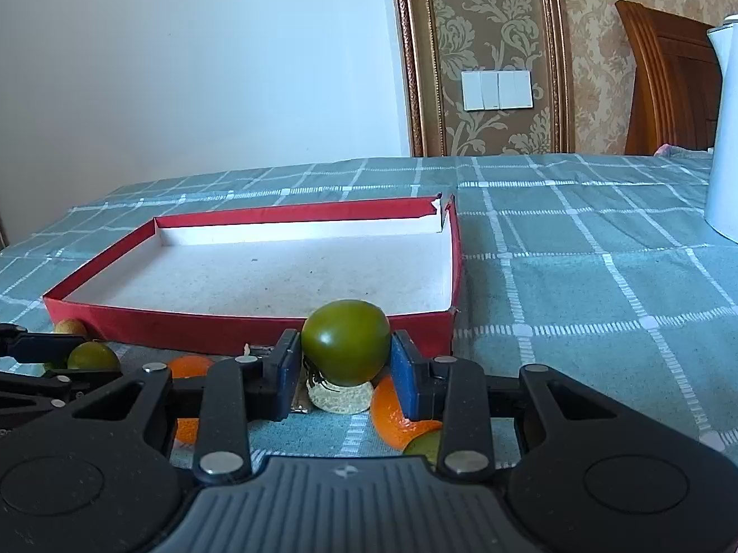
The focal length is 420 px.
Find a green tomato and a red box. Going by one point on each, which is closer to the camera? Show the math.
Green tomato: pixel (344, 335), depth ≈ 13.4 cm
Red box: pixel (214, 282), depth ≈ 34.0 cm
Compare the depths: 13.4 < 34.0
Closer: green tomato
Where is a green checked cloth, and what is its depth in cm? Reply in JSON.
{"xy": [598, 272], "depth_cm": 27.9}
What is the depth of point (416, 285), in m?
0.30
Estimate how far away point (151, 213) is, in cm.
58.0
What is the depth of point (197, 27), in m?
0.84
